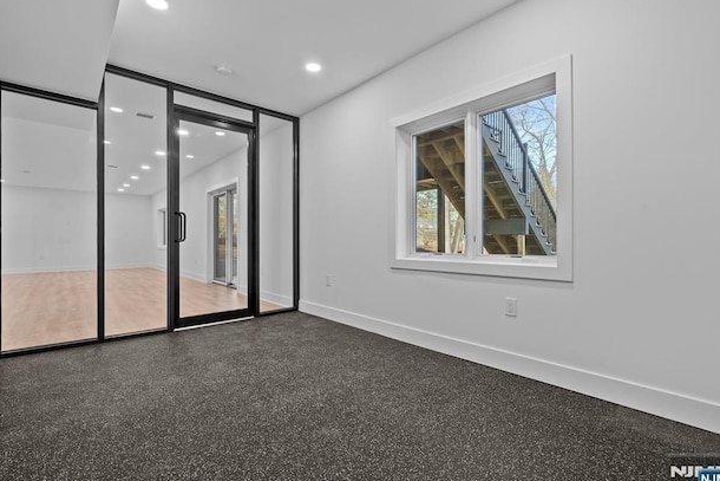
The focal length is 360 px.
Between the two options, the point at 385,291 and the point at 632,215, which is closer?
the point at 632,215

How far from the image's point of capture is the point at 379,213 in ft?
11.9

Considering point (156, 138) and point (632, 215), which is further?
point (156, 138)

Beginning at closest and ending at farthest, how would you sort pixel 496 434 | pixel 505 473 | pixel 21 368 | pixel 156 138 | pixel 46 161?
pixel 505 473 → pixel 496 434 → pixel 21 368 → pixel 46 161 → pixel 156 138

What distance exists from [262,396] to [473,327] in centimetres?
160

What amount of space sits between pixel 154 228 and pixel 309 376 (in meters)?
2.50

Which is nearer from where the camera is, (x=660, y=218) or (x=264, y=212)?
(x=660, y=218)

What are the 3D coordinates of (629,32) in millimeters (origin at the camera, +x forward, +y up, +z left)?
(1994, 1155, -1499)

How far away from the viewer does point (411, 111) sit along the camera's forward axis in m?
3.28

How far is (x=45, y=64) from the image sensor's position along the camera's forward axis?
2.67 m

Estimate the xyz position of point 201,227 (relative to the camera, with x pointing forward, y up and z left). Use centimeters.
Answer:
(468, 17, 203)

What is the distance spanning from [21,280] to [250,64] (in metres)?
2.69

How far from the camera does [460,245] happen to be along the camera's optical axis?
3.12m

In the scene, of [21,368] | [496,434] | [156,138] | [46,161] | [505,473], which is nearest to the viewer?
[505,473]

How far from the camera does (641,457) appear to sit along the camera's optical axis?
5.04 ft

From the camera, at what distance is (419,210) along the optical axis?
138 inches

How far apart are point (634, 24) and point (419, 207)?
199cm

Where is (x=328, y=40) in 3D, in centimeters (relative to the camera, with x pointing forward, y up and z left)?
(298, 164, 26)

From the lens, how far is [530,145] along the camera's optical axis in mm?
2662

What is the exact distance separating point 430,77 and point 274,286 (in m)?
3.34

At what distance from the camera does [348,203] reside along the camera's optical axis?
3.99m

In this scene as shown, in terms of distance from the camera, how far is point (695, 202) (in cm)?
179

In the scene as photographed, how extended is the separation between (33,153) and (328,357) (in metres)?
3.20
